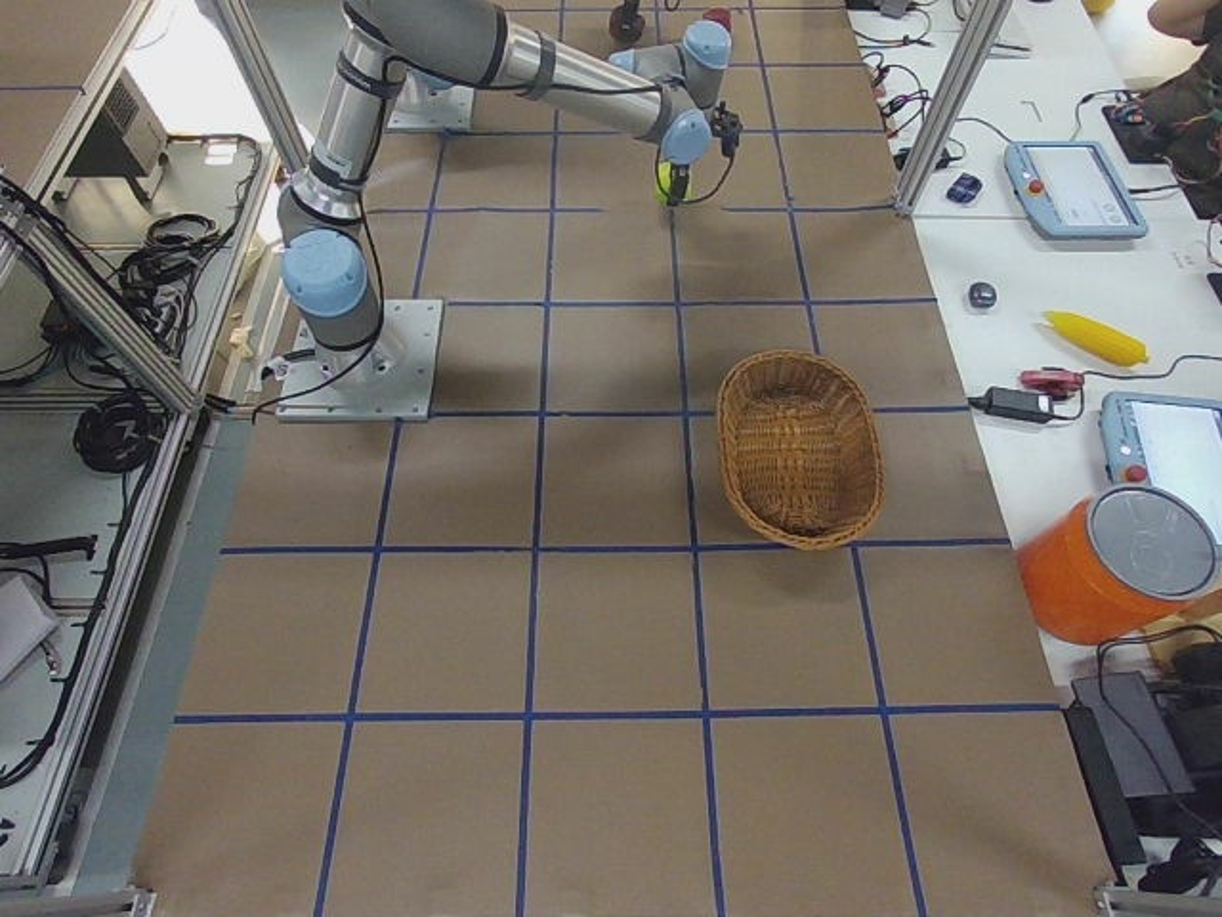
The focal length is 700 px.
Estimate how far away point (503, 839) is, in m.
0.874
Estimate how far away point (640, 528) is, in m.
1.077
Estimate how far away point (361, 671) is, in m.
0.976
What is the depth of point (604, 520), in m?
1.085
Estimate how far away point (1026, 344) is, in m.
1.343
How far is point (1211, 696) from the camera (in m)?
0.926
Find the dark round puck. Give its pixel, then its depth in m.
(980, 295), 1.383 m
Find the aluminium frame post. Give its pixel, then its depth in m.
(980, 39), 1.099 m
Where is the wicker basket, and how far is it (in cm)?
(800, 438), 113.3 cm
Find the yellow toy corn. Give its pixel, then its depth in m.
(1112, 346), 1.297 m
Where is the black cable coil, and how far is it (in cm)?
(119, 434), 195.0 cm
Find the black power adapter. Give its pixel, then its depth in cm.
(1011, 402), 125.8 cm
